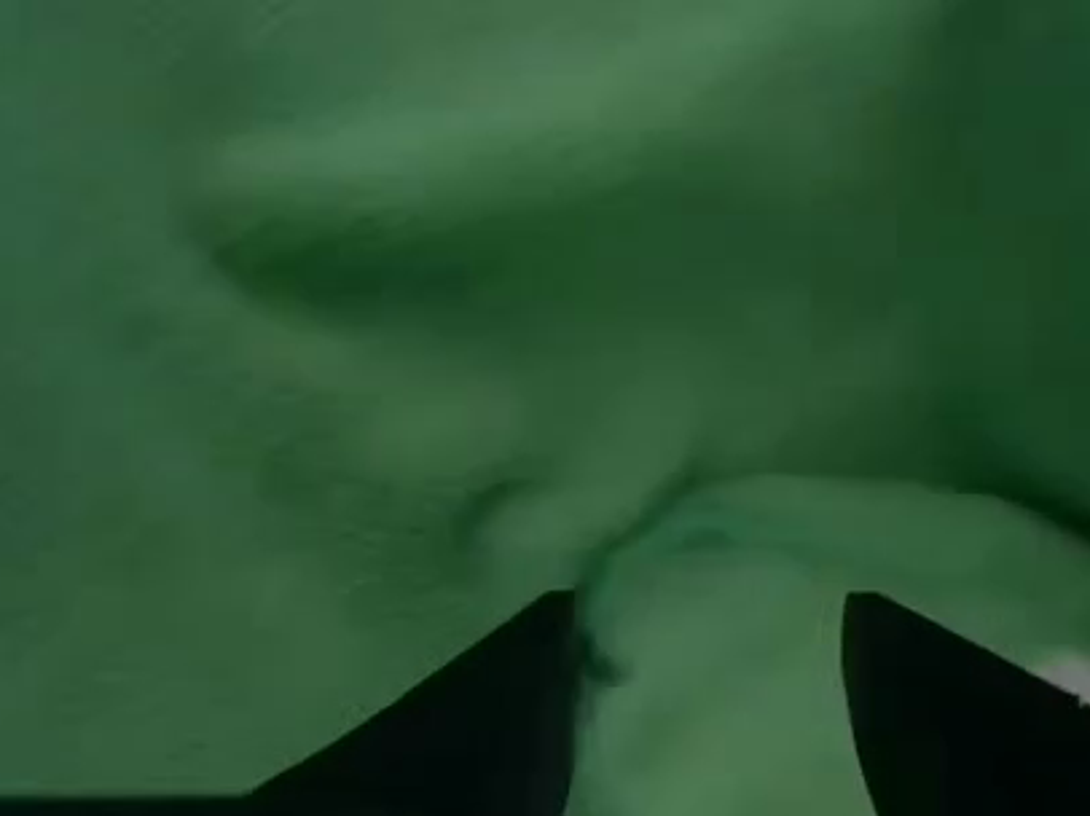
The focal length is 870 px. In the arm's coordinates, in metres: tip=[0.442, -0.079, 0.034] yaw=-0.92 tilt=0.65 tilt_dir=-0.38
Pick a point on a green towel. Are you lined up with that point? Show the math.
Green towel: at (350, 318)
Spot straight below the gripper: (650, 621)
Gap right in the picture ≈ -0.039 m
Gap up in the picture ≈ 0.041 m
Picture right, in the arm's axes = (cos(yaw), sin(yaw)) = (cos(-0.92), sin(-0.92)) = (0.606, -0.796)
Picture up, in the arm's axes = (-sin(yaw), cos(yaw)) = (0.796, 0.606)
Move = gap right × picture right + gap up × picture up = -0.039 × (0.606, -0.796) + 0.041 × (0.796, 0.606) = (0.009, 0.056) m
New position = tip + move = (0.442, -0.079) + (0.009, 0.056) = (0.451, -0.023) m
Distance to move = √(0.009² + 0.056²) = 0.057 m
Lined up (within 0.02 m)? 0.057 ≥ 0.02, so no
